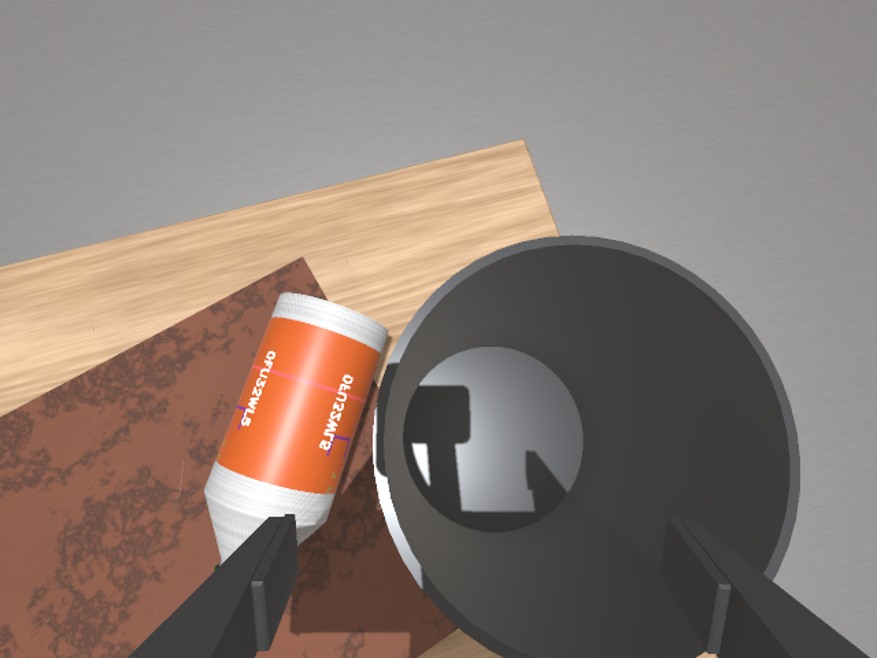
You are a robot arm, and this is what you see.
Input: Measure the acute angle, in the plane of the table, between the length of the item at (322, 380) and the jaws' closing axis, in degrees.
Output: 74 deg
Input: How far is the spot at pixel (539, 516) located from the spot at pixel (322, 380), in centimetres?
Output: 17 cm
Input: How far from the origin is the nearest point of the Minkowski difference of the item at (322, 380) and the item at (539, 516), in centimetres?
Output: 2 cm
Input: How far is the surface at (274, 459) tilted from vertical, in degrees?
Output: 83 deg
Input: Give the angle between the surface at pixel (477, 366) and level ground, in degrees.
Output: 0 deg
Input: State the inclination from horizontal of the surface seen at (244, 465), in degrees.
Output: 17 deg
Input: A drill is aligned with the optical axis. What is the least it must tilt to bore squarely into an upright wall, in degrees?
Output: 77 deg
